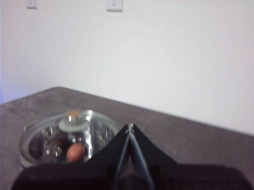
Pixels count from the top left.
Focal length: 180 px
Depth comparison between the lid near x=48, y=135 and the spot at x=115, y=180: which is farther? The lid near x=48, y=135
Compare the depth of the spot at x=27, y=67 and the reddish-brown egg near x=76, y=152; which is closer to the camera? The reddish-brown egg near x=76, y=152
How far is the lid near x=48, y=135 to the reddish-brown egg near x=76, y=152? Roughly 10.7 cm
How much distance separates the camera from the spot at x=60, y=45? Roughly 104.5 cm
